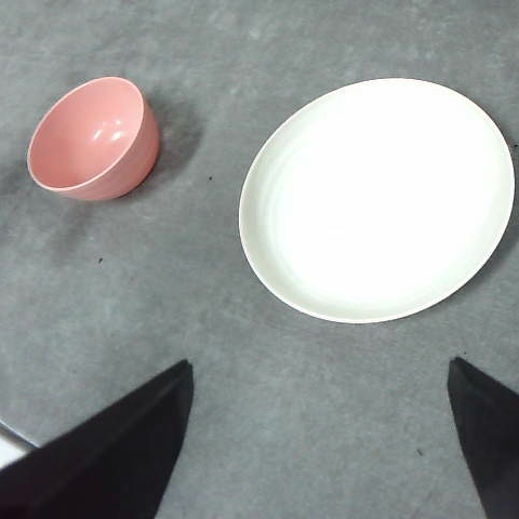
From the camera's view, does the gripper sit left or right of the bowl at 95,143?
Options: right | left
right
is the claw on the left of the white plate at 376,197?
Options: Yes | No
Yes
